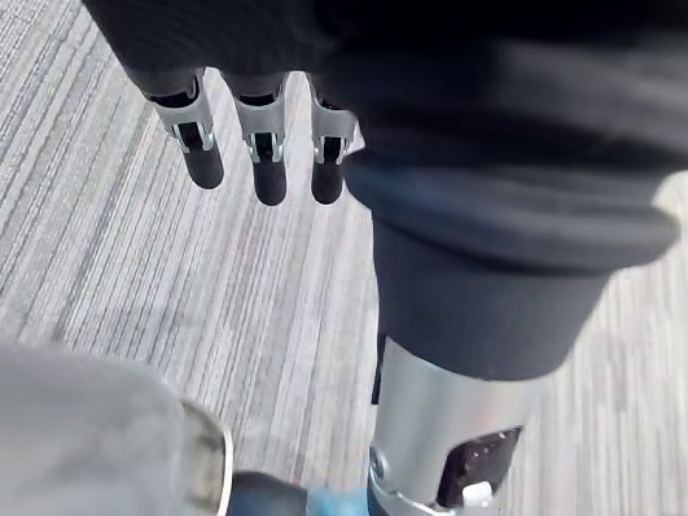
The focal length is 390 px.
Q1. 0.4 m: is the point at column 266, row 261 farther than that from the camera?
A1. Yes

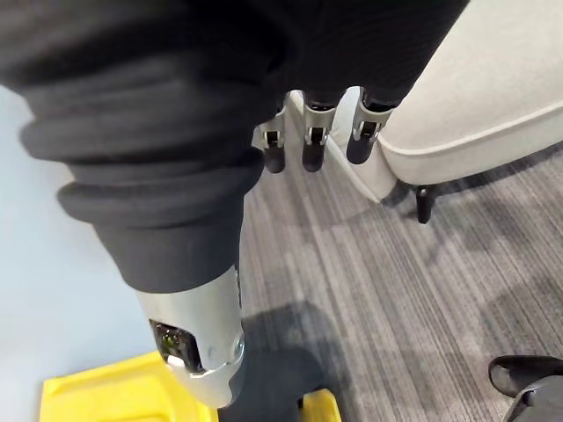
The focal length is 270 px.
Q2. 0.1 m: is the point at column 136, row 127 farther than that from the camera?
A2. No

